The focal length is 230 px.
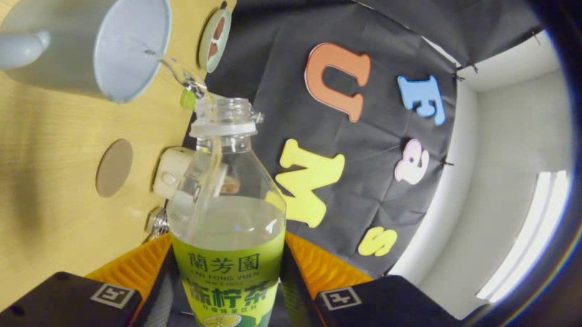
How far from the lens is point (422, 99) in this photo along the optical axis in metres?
1.00

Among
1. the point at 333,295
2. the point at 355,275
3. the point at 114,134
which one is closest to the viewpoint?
the point at 333,295

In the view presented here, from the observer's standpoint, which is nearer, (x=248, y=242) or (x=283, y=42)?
(x=248, y=242)

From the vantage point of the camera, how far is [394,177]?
104.8 centimetres

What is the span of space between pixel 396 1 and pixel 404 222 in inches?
49.29

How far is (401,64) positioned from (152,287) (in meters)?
1.19

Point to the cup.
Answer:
(91, 42)

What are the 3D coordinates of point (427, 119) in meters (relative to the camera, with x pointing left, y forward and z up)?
(-0.742, 1.042, 0.235)

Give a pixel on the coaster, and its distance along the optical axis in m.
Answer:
(114, 167), 0.310 m

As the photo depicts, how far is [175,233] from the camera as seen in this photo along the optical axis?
101 mm

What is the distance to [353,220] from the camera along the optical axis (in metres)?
1.04

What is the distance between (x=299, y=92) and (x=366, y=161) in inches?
17.47

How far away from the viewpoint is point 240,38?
68.8 cm

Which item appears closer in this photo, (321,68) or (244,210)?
(244,210)

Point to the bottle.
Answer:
[227, 223]

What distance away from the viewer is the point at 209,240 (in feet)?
0.32

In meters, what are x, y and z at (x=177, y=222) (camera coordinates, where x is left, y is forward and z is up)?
(0.055, 0.102, -0.036)

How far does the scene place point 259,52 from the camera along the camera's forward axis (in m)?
0.72

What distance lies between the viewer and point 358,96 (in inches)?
35.02

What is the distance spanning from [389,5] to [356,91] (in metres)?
0.52
